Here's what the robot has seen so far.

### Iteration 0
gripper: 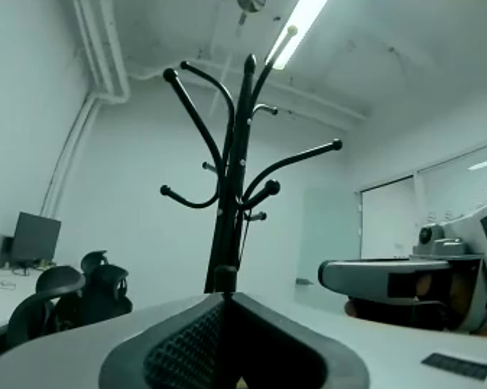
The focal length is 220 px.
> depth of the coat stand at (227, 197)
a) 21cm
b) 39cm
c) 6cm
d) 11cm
b
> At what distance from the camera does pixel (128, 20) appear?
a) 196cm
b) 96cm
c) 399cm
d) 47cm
a
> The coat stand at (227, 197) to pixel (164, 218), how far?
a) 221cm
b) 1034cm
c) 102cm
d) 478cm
a
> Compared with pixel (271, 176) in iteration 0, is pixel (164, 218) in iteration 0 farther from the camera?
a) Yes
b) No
b

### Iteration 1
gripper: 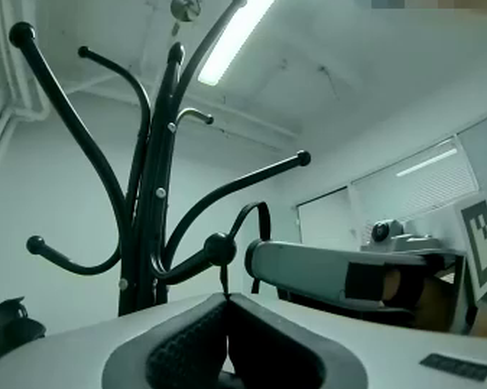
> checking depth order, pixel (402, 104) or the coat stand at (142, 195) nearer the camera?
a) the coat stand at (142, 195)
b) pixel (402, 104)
a
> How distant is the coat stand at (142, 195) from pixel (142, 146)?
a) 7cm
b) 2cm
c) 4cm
a
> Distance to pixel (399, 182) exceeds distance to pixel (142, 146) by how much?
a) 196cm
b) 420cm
a
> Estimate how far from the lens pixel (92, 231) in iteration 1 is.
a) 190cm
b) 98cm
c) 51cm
a
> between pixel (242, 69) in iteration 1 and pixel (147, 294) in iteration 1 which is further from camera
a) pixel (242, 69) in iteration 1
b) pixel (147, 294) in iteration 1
a
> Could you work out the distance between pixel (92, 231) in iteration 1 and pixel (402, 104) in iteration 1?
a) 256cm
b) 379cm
b
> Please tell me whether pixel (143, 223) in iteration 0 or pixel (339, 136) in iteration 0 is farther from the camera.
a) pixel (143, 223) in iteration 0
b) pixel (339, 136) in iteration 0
b
